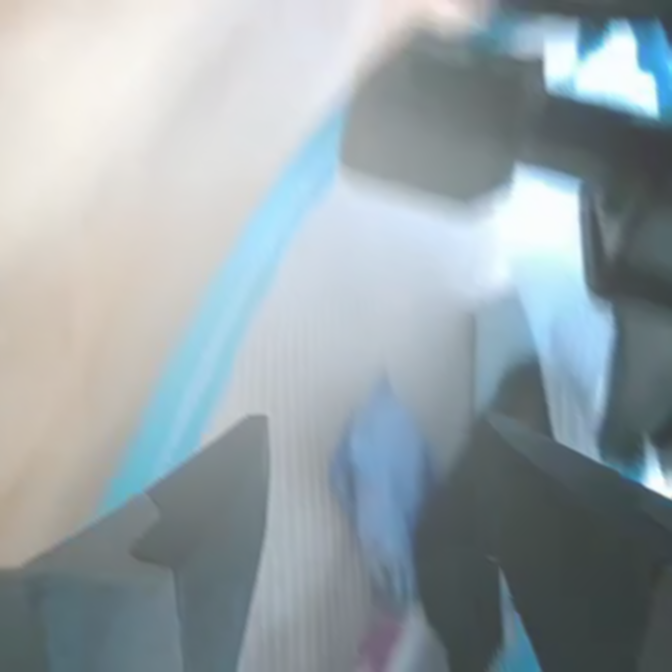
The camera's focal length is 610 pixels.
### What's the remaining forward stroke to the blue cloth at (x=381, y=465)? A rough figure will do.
45 millimeters forward.

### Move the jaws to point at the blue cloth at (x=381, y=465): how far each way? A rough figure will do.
Move the gripper 5 millimeters right and 34 millimeters down.

